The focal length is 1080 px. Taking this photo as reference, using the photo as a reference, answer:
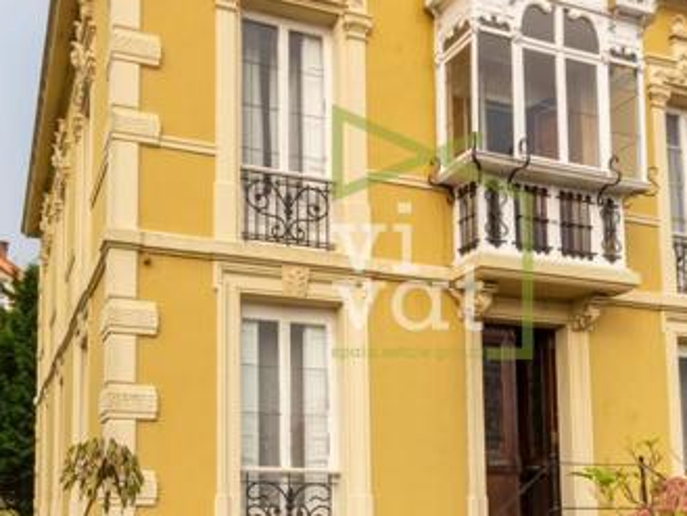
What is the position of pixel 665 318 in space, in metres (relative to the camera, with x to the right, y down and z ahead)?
(3.35, 0.63, 11.09)

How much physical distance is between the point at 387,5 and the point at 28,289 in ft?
70.5

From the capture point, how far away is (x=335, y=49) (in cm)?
1015

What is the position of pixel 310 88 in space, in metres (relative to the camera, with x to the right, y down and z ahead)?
(-0.31, -1.59, 10.18)

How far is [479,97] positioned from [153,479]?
4381 millimetres

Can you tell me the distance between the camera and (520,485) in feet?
34.3

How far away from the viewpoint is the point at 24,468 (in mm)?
27589

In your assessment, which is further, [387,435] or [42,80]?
[42,80]

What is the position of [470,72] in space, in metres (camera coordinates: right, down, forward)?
(1.17, -1.71, 9.89)

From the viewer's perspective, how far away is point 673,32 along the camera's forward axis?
38.5ft

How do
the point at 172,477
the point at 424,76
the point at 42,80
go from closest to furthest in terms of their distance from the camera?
the point at 172,477 → the point at 424,76 → the point at 42,80

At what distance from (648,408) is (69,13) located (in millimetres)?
7652

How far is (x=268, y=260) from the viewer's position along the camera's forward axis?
9384 millimetres

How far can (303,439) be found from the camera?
9.48m

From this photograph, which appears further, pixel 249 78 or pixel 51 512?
pixel 51 512

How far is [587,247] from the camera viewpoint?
1021cm

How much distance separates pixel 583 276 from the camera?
32.5ft

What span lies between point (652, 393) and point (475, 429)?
7.03 ft

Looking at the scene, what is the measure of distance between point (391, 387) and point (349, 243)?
1.34 m

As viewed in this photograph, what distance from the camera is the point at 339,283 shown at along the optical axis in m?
9.64

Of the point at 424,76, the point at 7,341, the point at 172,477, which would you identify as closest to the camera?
the point at 172,477

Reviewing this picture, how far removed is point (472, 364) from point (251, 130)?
2.95 m

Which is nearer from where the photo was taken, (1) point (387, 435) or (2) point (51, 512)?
(1) point (387, 435)
